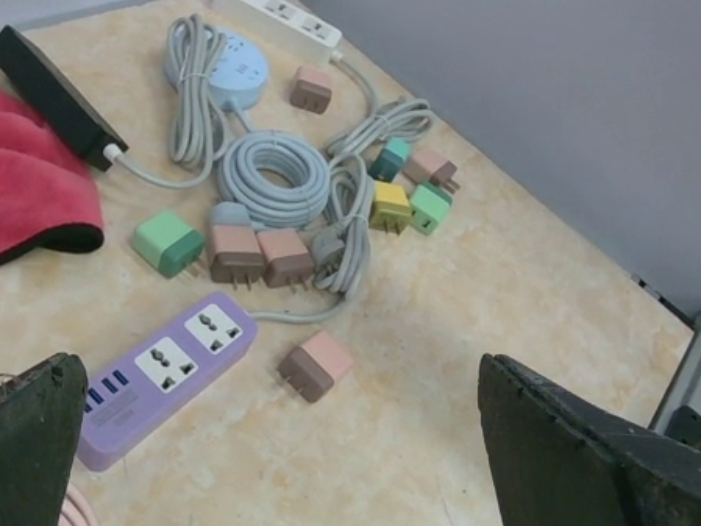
Does the left half of the photo contain more or less of the purple power strip than the right half?
More

To drag a cursor across this photo from the purple power strip to the plug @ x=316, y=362, which way would you move the mouse, right or left?
Right

With a dark bar growing down from the image's top, would the purple power strip stay uncovered longer than the socket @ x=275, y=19?
Yes

With depth measured from the camera, does `depth(the plug) > depth(the socket)` hold?
No

